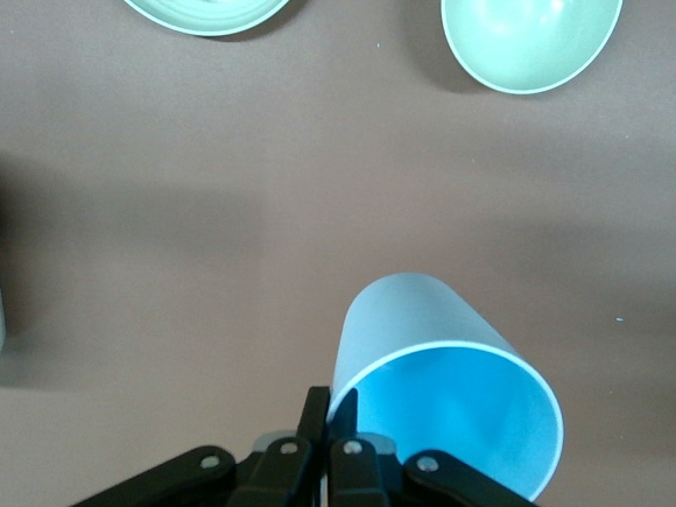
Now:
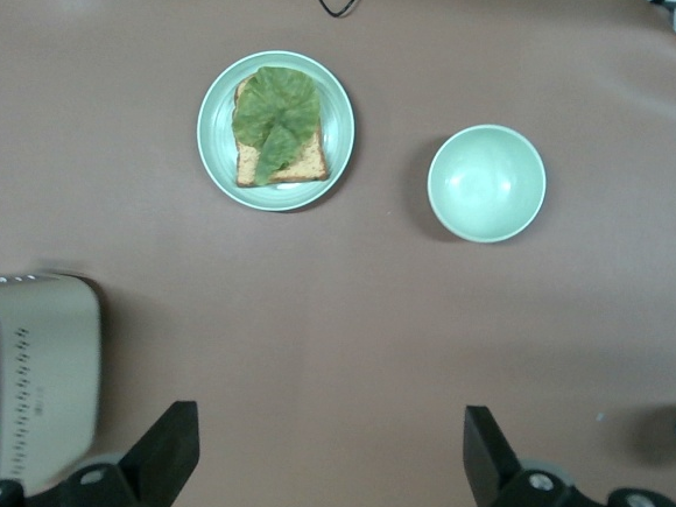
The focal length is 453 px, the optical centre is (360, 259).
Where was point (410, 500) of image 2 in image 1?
hidden
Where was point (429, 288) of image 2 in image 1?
[429, 158]
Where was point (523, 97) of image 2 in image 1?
out of view
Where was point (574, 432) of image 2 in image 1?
[586, 336]
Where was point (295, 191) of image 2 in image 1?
[238, 5]
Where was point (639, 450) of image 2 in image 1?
[655, 354]
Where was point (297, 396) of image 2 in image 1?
[256, 292]
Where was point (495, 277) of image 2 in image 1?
[520, 146]
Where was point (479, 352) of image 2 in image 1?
[487, 243]
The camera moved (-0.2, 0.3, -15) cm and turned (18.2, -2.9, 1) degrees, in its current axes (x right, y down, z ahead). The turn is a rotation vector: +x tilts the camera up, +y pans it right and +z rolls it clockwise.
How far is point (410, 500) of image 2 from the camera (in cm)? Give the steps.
Same point in image 1: hidden, so can't triangulate
Depth ≈ 59.5 cm
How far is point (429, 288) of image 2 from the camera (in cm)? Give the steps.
Same point in image 1: (429, 158)
Lens distortion: small
With the camera's turn undone = (429, 158) rotated by (-18.2, 2.9, -1) degrees = (451, 302)
Shift in x = 451 - 429 = 22 px
Pixels from centre = 451 - 360 = 91 px
Depth = (focal length * move right - pixels from centre * move ahead) / shift = (453 * (-0.2) - 91 * (-15)) / 22 = (-90.6 - (-1365)) / 22 = 1274.4 / 22 = 57.9 cm
